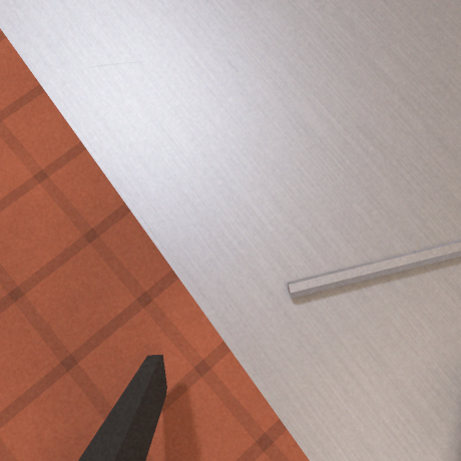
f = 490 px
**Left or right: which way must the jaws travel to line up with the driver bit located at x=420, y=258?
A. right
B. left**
A.

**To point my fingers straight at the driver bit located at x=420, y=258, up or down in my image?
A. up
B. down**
A.

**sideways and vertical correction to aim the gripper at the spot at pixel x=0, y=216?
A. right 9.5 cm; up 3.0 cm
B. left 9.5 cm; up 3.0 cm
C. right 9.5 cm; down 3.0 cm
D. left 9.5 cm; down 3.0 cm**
B.

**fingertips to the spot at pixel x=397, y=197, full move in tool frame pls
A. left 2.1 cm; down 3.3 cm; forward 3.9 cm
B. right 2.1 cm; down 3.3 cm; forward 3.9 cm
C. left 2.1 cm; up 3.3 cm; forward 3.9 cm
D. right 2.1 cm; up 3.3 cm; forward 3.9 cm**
D.

